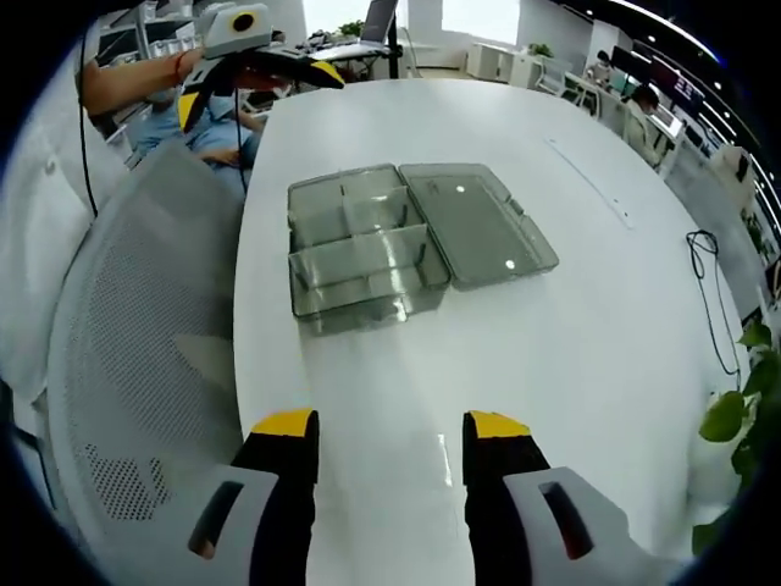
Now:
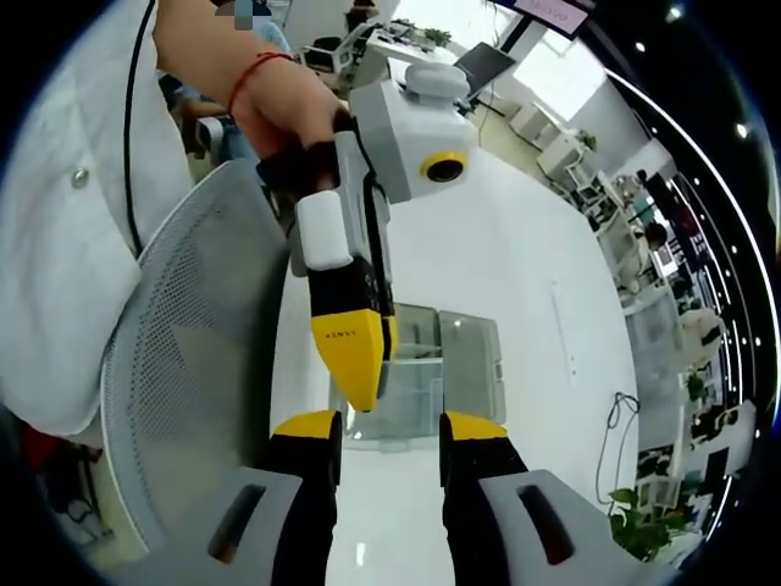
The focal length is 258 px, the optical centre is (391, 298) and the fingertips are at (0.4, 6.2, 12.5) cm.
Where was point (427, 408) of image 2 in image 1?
[432, 270]
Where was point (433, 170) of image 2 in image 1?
[236, 25]
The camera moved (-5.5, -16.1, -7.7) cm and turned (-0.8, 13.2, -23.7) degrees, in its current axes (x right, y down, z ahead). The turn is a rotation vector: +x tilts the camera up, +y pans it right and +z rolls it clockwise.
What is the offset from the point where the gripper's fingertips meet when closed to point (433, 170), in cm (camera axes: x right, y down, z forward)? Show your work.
In image 1: (236, 25)
Lens distortion: too large to triangulate
Depth by eye ≈ 13.4 cm
Right of the camera ≈ 2.4 cm
Down from the camera ≈ -7.3 cm
From the fingertips = (right, down, depth) − fingertips = (2.4, -7.3, 13.4) − (0.4, 6.2, 12.5) = (2.0, -13.5, 0.9) cm
Between the fingers? no
